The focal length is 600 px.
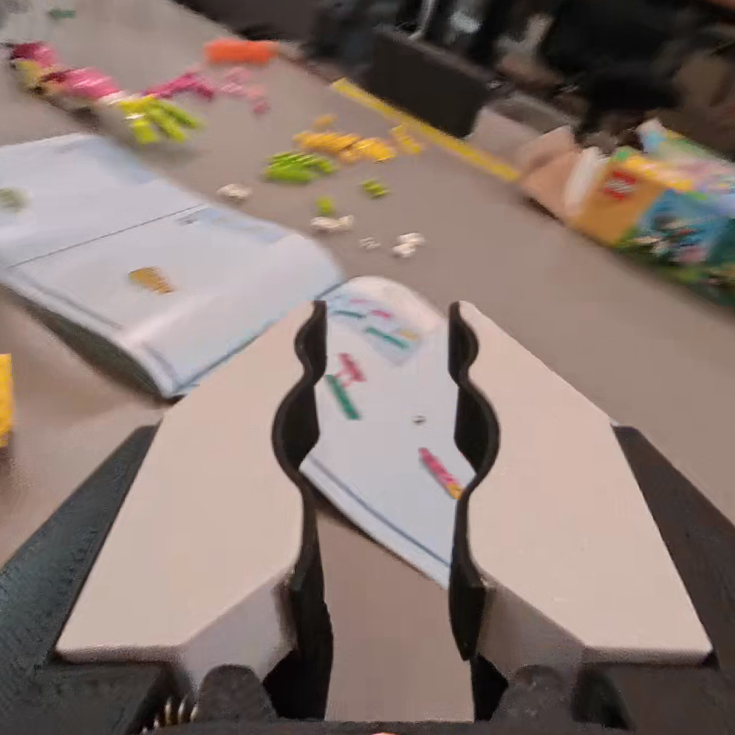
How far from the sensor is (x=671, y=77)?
2.166m

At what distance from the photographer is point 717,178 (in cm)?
46.5

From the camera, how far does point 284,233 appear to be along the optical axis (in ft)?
1.044

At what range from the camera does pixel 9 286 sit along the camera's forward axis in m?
0.249

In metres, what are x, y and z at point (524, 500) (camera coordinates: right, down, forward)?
(0.022, 0.018, 0.081)

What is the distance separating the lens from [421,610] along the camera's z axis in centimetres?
18.9

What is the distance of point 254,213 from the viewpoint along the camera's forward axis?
354 mm

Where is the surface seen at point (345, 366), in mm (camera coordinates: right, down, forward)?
(-8, -1, 248)

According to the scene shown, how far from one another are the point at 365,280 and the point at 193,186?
0.133m

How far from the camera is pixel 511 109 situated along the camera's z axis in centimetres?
330.1

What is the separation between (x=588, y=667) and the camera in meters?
0.063

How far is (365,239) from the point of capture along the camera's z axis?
362 mm

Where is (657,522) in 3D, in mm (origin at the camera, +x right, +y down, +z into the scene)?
(38, 20, 77)
